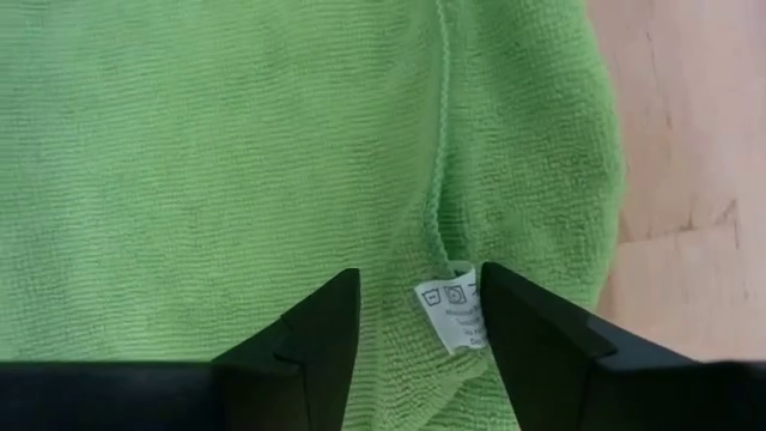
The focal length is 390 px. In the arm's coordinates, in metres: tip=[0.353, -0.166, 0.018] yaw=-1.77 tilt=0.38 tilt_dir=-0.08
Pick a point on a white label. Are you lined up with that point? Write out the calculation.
White label: at (454, 314)
Spot straight below the gripper: (421, 287)
Gap right in the picture ~ 0.009 m
Gap up in the picture ~ -0.007 m
Picture right, in the arm's axes = (cos(yaw), sin(yaw)) = (cos(-1.77), sin(-1.77)) = (-0.198, -0.980)
Picture up, in the arm's axes = (-sin(yaw), cos(yaw)) = (0.980, -0.198)
Move = gap right * picture right + gap up * picture up = 0.009 * (-0.198, -0.980) + (-0.007) * (0.980, -0.198) = (-0.009, -0.007) m
Goal = tip + move = (0.353, -0.166) + (-0.009, -0.007) = (0.344, -0.173) m
Distance to move = sqrt((-0.009)**2 + (-0.007)**2) = 0.011 m
Lined up (within 0.02 m)? 0.011 < 0.02, so yes
